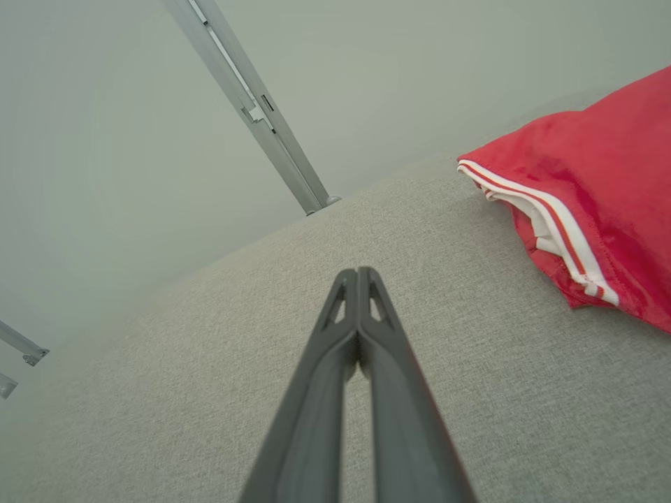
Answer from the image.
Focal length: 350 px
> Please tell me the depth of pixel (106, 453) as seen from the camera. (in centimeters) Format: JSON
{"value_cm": 32.0}
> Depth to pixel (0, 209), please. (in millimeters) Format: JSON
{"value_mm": 805}
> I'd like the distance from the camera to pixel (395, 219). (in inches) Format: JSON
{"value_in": 14.7}
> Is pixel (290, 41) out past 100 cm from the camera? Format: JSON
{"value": false}
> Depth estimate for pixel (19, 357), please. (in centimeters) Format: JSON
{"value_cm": 107.3}
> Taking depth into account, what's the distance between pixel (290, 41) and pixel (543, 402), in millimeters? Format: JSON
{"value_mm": 683}
